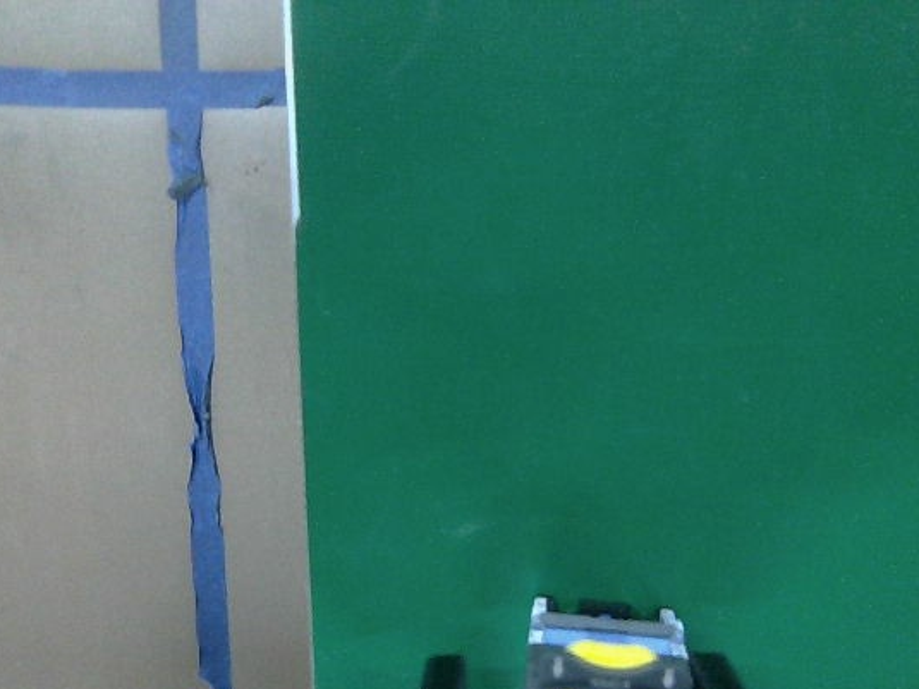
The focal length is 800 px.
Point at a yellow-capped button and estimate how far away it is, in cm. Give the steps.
Pixel: (612, 657)
Edge pixels: (568, 650), (656, 660)
Span in the image = sqrt((656 - 568)^2 + (660 - 650)^2) = 89 px
Actual span: about 1.5 cm
Distance from the camera = focal length * actual span / span in the image = 800 * 1.5 / 89 = 13.5 cm
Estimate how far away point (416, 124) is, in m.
0.152
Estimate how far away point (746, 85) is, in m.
0.153
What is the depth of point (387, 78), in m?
0.150
